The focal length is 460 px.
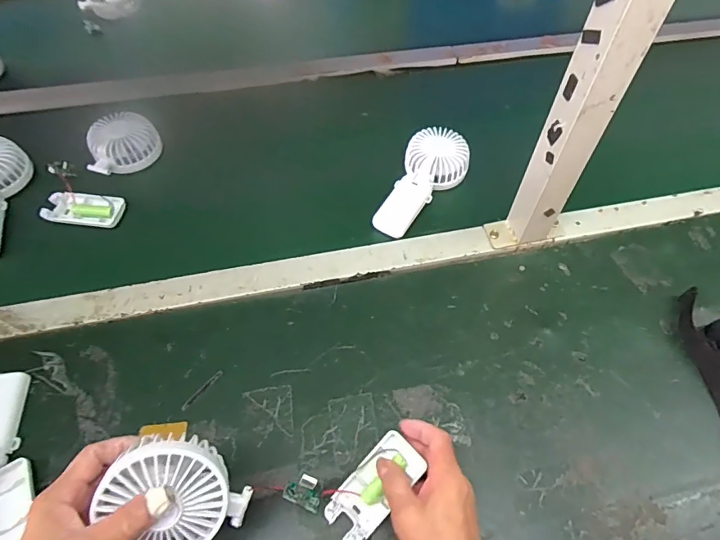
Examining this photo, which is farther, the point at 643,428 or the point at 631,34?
the point at 643,428

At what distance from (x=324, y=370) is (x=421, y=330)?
0.117m

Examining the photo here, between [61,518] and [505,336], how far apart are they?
0.420 m

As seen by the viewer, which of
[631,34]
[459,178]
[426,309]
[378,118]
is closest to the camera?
[631,34]

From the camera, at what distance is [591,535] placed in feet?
1.306

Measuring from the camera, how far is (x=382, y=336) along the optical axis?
515mm

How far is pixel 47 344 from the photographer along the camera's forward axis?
513mm

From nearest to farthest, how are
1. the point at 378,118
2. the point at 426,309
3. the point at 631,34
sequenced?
1. the point at 631,34
2. the point at 426,309
3. the point at 378,118

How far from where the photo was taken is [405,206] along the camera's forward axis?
1.937ft

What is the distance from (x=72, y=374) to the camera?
49.3 centimetres

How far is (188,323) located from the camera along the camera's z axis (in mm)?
522

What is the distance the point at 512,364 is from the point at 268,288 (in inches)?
11.36

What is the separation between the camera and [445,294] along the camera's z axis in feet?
1.780

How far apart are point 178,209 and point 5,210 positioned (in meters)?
0.196

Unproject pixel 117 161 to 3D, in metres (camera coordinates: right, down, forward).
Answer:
(-0.323, -0.146, 0.632)

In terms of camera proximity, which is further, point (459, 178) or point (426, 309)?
point (459, 178)

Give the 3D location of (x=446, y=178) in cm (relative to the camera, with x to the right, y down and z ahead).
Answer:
(11.9, -12.5, 61.5)

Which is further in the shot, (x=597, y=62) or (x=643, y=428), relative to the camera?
(x=643, y=428)

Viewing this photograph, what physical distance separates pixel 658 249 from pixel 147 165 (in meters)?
0.697

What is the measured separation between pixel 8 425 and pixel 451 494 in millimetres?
417

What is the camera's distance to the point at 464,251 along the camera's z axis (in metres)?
0.565

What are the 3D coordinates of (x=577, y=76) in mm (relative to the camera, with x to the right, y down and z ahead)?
(193, -171, 393)

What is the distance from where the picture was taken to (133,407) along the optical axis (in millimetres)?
476
